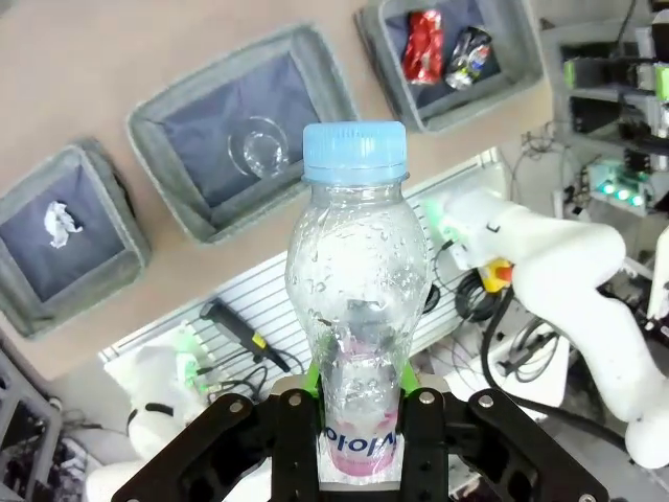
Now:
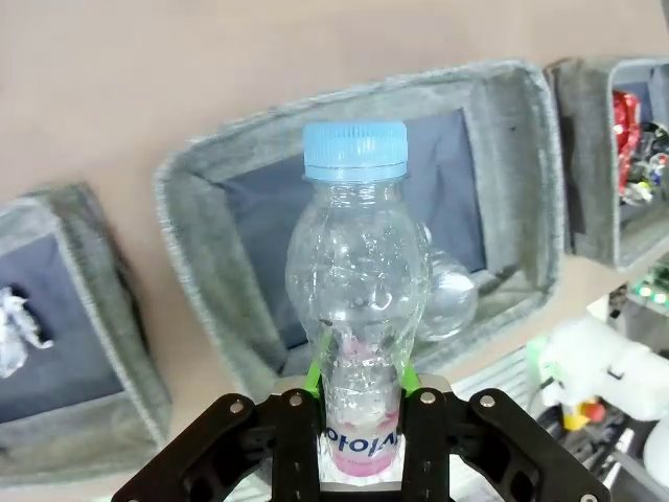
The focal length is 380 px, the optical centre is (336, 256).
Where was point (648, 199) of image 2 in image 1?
[468, 83]
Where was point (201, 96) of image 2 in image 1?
[144, 81]
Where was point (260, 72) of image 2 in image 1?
[172, 62]
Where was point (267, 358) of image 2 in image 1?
[199, 212]
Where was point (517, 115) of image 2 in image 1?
[320, 50]
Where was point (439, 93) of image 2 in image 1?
[271, 47]
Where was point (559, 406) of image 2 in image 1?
[476, 271]
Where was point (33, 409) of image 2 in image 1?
[71, 278]
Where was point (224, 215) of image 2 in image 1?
[164, 138]
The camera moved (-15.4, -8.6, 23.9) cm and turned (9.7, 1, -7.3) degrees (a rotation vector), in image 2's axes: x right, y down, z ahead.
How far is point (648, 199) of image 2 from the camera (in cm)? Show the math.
In image 1: (468, 83)
Lens distortion: too large to triangulate
Estimated depth: about 35.4 cm
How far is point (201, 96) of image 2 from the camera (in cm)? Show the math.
In image 1: (144, 81)
Lens distortion: too large to triangulate
Estimated depth: about 25.5 cm
